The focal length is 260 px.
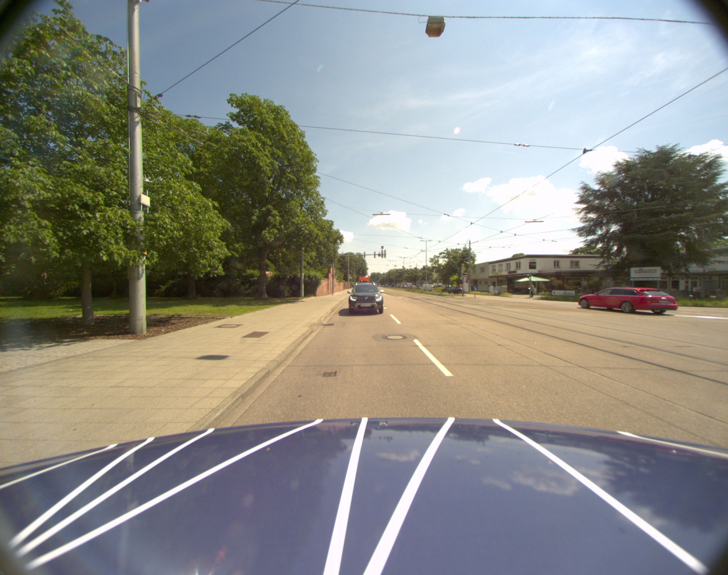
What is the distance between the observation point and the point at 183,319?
1082 centimetres

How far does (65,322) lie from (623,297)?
27117 mm

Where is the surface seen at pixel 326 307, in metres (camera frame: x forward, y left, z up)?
(16.96, 2.61, -1.14)

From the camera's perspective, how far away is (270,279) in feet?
84.3

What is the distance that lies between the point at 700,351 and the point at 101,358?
14.4 metres

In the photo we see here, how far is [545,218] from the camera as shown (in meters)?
23.6

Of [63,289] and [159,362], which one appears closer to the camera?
[159,362]

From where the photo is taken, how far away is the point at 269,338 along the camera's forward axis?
7.52 m

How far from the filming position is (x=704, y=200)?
84.9ft

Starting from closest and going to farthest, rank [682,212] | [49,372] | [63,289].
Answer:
[49,372], [63,289], [682,212]

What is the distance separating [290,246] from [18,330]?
38.0 feet

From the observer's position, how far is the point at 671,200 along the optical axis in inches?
1152

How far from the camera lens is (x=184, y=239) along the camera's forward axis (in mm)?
8732

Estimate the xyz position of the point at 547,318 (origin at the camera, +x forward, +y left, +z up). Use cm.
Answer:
(1271, -907, -140)

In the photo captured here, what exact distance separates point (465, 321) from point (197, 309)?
46.1 feet

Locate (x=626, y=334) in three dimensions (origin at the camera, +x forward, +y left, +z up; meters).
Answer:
(8.73, -8.91, -1.51)

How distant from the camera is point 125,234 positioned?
7.68m

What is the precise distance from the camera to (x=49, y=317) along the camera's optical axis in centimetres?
1081

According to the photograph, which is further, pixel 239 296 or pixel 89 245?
pixel 239 296

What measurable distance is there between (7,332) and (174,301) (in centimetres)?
1203

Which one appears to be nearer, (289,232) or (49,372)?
(49,372)

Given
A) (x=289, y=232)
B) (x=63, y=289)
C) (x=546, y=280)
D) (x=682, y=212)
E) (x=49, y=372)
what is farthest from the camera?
(x=546, y=280)

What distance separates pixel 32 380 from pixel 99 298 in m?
27.3
